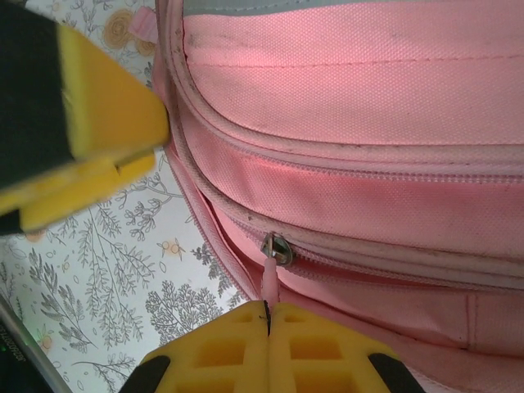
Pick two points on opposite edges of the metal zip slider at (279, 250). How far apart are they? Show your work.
True span ≈ 1.2 cm
Endpoints: (265, 239), (293, 261)
Span in the image = sqrt((293 - 265)^2 + (261 - 239)^2) = 36 px
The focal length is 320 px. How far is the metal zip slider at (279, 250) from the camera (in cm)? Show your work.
Depth = focal length * true span / span in the image = 320 * 1.2 / 36 = 10.7 cm
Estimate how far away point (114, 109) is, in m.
0.095
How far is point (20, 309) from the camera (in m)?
0.291
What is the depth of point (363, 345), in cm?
6.5
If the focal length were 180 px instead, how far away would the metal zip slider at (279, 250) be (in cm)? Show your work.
Depth = focal length * true span / span in the image = 180 * 1.2 / 36 = 6.0 cm
